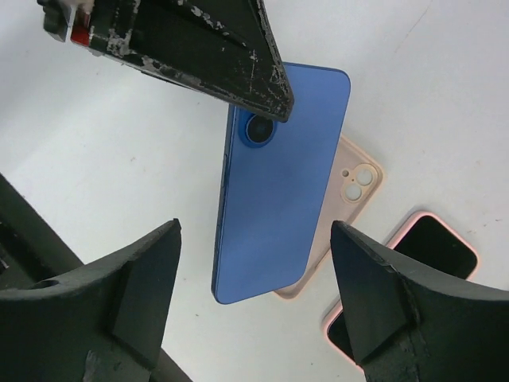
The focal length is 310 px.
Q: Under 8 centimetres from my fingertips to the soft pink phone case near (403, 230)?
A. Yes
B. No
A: B
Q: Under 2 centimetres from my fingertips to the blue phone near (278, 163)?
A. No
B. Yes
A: A
